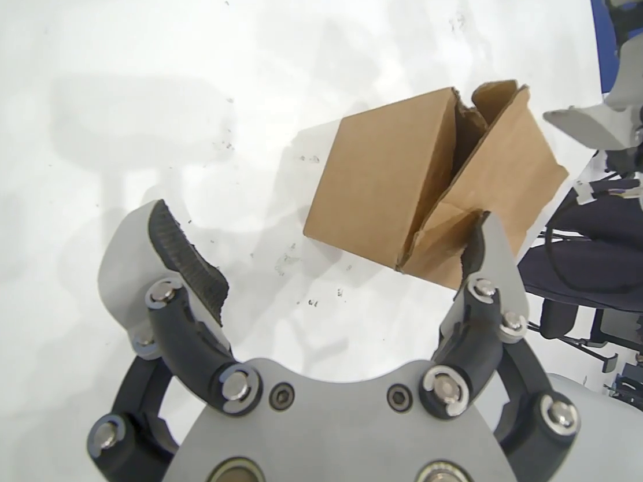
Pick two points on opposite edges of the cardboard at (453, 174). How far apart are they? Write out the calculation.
Real size ≈ 12.1 cm
Edges: (337, 133), (543, 207)
Apparent size = √((543 − 337)² + (207 − 133)²) = 219 px
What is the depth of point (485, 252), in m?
0.094
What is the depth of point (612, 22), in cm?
15.7
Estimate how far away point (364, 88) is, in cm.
18.6
